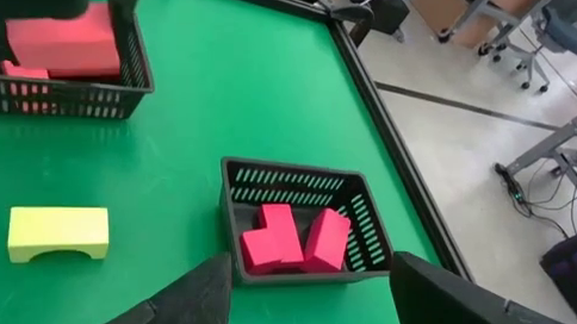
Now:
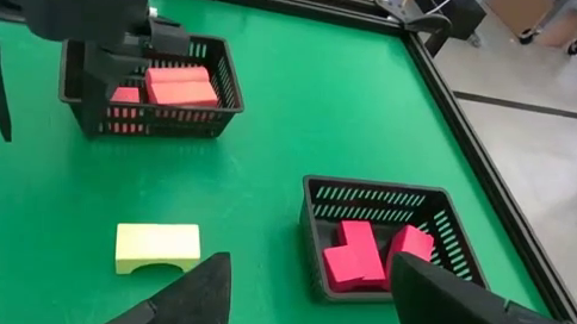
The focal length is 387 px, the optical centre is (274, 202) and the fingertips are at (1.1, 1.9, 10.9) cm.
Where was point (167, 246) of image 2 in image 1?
[71, 231]
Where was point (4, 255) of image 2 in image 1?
out of view
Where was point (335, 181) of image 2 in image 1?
[254, 164]
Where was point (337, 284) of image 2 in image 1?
[255, 267]
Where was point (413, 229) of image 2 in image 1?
[331, 212]
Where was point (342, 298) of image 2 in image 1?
[259, 281]
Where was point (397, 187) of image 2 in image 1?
[317, 171]
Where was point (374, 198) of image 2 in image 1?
[294, 181]
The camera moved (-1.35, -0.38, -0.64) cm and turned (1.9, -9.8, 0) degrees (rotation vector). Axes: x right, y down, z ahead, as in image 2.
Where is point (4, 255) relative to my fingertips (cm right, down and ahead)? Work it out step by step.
In image 1: out of view, so can't triangulate
Depth by eye ≈ 26.6 cm
Right of the camera ≈ -18.8 cm
Down from the camera ≈ 3.7 cm
From the fingertips = (right, down, depth) − fingertips = (-18.8, 3.7, 26.6) − (1.1, 1.9, 10.9) = (-19.9, 1.8, 15.7) cm
Between the fingers? no
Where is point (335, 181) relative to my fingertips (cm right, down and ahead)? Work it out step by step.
In image 1: (254, 164)
Lens distortion: small
Corrected for the turn = (254, 164) rotated by (-1.9, 9.8, 0) degrees = (320, 177)
Parallax in x = 320 − 335 = -15 px
Pixels from centre = 320 − 274 = 46 px
Depth = (focal length × move right − pixels from centre × move ahead) ÷ parallax = (387 × (-1.35) − 46 × (-0.64)) ÷ (-15) = (-522.45 − (-29.44)) ÷ (-15) = -493.01 ÷ (-15) = 32.9 cm
Right of the camera = (x − centre x) × depth ÷ focal length = (335 − 274) × 32.9 ÷ 387 = 5.2 cm
Down from the camera = (y − centre y) × depth ÷ focal length = (181 − 202) × 32.9 ÷ 387 = -1.8 cm
From the fingertips = (right, down, depth) − fingertips = (5.2, -1.8, 32.9) − (1.1, 1.9, 10.9) = (4.1, -3.7, 22.0) cm
Between the fingers? no
